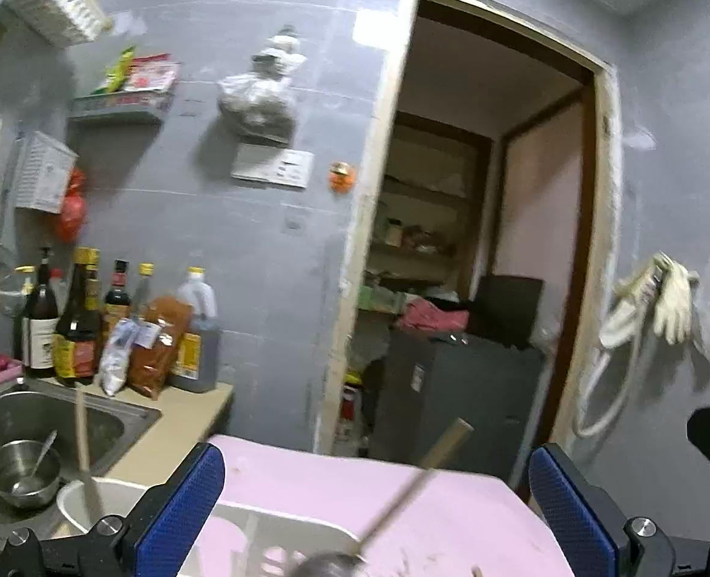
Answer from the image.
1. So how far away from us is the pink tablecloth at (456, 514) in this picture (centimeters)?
That's 40.6 cm.
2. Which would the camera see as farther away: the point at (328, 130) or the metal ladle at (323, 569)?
My answer is the point at (328, 130).
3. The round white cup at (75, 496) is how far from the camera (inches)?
The camera is 6.1 in from the round white cup at (75, 496).
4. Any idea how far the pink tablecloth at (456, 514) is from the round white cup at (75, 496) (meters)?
Estimated: 0.436 m.
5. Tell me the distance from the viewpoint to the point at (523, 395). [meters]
About 1.298 m.
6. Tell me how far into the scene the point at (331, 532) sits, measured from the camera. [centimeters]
The point at (331, 532) sits about 19.1 cm away.
